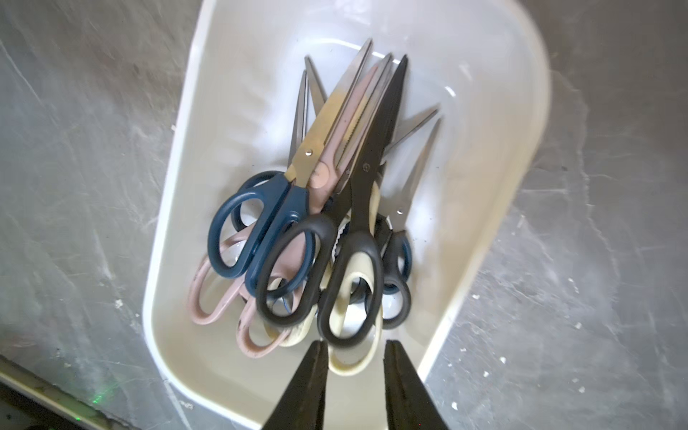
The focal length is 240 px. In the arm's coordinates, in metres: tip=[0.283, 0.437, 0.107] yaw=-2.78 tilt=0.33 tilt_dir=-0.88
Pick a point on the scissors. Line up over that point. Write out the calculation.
Scissors: at (359, 254)
Where the gripper would land: (361, 278)
Gap right in the picture ~ 0.000 m
Gap up in the picture ~ 0.022 m
Picture right, in the arm's axes = (cos(yaw), sin(yaw)) = (cos(-2.78), sin(-2.78)) = (-0.935, -0.354)
Picture up, in the arm's axes = (-sin(yaw), cos(yaw)) = (0.354, -0.935)
Move = gap right * picture right + gap up * picture up = 0.000 * (-0.935, -0.354) + 0.022 * (0.354, -0.935) = (0.008, -0.021) m
Target = tip + move = (0.283, 0.437) + (0.008, -0.021) = (0.291, 0.416) m
Distance to move = sqrt(0.008**2 + (-0.021)**2) = 0.022 m
Lined up before the move (within 0.02 m)? 0.022 >= 0.02, so no
